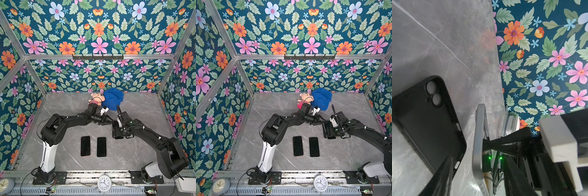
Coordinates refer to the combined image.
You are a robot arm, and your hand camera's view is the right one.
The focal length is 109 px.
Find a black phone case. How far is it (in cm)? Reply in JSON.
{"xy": [430, 122], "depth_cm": 15.0}
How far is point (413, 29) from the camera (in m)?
0.129
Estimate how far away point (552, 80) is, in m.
0.521
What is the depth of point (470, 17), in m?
0.257
